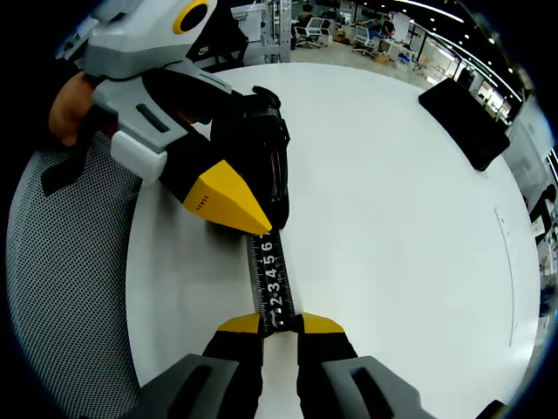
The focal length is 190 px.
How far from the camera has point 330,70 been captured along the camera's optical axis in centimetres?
29.5

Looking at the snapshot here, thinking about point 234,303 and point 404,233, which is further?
point 404,233

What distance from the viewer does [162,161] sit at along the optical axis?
7.4 centimetres

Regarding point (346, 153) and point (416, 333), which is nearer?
point (416, 333)

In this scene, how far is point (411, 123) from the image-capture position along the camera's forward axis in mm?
226

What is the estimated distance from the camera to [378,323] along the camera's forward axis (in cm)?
12.0

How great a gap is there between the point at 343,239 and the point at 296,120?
159 millimetres

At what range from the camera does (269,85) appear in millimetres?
256

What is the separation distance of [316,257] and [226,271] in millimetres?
73

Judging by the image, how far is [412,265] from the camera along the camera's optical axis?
5.43 inches

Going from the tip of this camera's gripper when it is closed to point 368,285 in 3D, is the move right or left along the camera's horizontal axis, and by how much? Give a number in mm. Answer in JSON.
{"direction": "right", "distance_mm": 69}

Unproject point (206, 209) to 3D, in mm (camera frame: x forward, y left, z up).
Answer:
(93, 39, 7)

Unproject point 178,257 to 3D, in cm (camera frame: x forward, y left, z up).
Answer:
(14.3, 8.9, -3.0)

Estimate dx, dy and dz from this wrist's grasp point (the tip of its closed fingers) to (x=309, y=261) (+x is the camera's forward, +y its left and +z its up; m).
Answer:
(0.017, -0.019, 0.031)

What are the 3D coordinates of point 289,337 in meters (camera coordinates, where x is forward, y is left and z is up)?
(0.119, -0.007, -0.086)

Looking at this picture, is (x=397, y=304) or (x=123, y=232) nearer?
(x=397, y=304)

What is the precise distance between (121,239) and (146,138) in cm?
14.9

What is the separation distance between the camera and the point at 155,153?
0.07m

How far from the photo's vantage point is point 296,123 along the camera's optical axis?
8.08 inches

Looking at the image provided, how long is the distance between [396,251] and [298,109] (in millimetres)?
212

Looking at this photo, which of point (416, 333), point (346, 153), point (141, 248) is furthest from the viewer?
point (346, 153)

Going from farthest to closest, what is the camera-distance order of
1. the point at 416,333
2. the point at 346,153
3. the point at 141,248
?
the point at 346,153, the point at 141,248, the point at 416,333

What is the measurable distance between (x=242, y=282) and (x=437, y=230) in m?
0.21

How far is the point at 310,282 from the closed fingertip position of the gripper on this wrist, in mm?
27

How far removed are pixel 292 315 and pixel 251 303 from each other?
37 millimetres

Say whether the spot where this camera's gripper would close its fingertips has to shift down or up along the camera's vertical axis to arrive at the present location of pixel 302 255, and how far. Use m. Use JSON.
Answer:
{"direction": "up", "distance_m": 0.036}

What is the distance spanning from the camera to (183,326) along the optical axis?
0.392 ft
